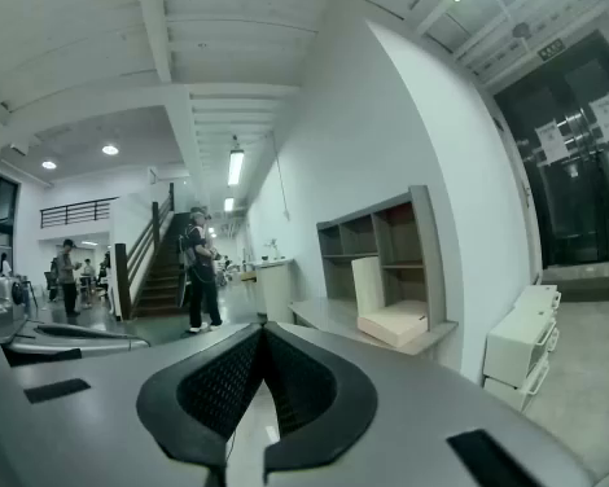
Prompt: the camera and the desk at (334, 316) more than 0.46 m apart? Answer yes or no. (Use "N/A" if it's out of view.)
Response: yes

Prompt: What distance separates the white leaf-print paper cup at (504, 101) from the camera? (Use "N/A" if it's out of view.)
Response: N/A

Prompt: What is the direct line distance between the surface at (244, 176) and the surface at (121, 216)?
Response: 2.39 m

